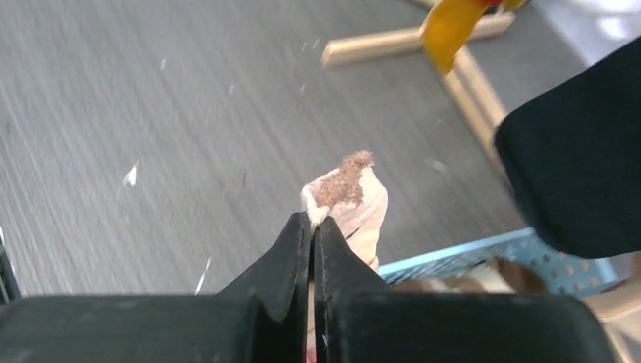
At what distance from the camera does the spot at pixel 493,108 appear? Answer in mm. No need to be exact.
445
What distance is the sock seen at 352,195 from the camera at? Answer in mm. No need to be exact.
148
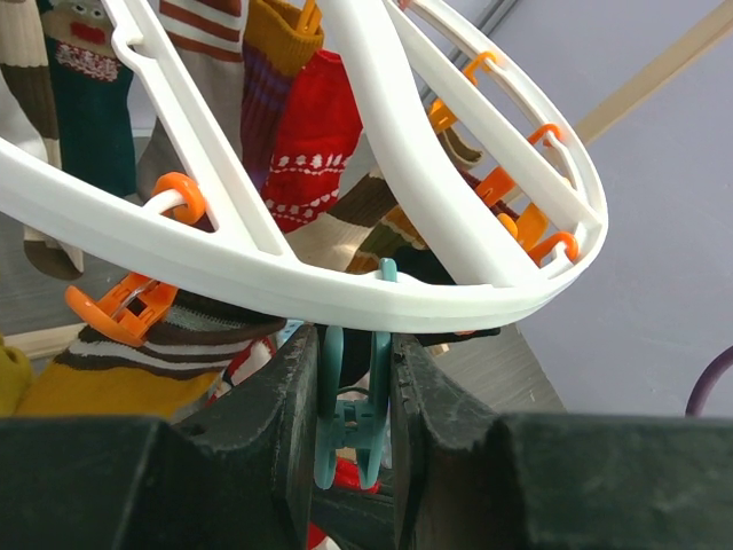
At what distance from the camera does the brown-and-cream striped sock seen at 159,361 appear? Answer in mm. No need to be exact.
182
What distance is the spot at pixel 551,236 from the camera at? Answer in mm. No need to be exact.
195
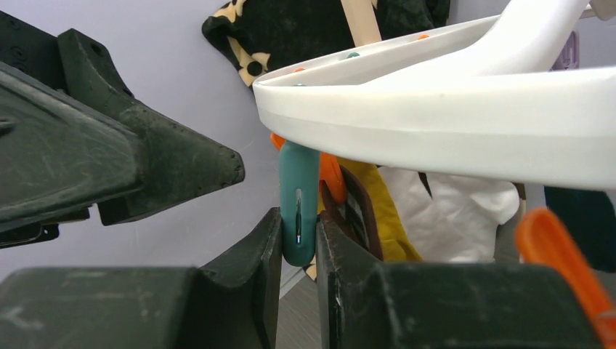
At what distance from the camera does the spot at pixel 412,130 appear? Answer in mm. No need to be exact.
71
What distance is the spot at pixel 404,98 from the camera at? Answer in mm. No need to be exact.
69
